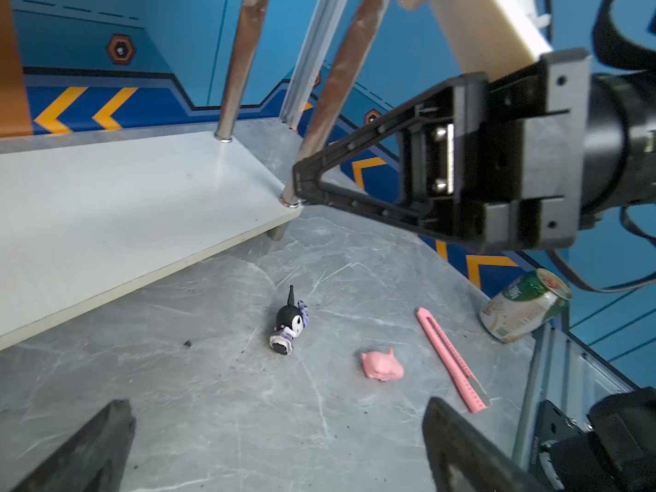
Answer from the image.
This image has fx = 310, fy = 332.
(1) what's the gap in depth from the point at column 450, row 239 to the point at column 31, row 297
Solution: 52 mm.
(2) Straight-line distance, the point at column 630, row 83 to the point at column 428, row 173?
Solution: 90 mm.
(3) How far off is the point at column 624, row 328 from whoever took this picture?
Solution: 641 mm.
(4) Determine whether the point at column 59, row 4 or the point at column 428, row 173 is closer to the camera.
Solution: The point at column 428, row 173.
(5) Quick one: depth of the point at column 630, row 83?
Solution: 157 mm.
